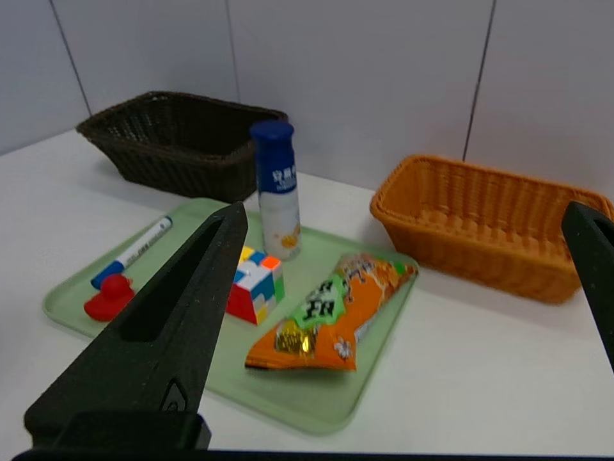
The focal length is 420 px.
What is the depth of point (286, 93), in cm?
67.5
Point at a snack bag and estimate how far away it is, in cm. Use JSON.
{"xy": [314, 338], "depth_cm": 37.2}
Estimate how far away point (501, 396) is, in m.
0.400
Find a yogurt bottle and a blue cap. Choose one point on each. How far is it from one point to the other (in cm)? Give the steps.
Yogurt bottle: pixel (271, 132), depth ≈ 44.5 cm
Blue cap: pixel (115, 267), depth ≈ 47.0 cm
Gap across the image ≈ 23.5 cm
Depth gap = 47.0 − 44.5 = 2.5 cm
Total distance = √(gap across the image² + depth gap²) = √(23.5² + 2.5²) = 23.6 cm
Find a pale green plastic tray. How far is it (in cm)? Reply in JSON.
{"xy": [308, 397], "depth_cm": 38.9}
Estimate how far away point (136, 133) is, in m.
0.733
